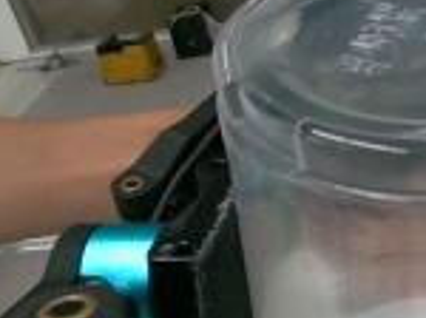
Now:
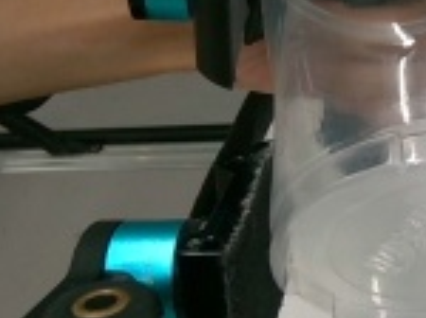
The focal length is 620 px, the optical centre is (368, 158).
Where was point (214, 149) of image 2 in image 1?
hidden
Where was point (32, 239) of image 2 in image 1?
hidden
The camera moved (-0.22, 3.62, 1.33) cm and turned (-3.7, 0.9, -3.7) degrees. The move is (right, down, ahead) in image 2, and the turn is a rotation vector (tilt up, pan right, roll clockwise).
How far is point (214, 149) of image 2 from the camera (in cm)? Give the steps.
Match in image 1: hidden, so can't triangulate
Depth: about 156.8 cm
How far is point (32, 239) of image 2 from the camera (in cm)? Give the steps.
Match in image 1: hidden, so can't triangulate
Depth: about 132.4 cm
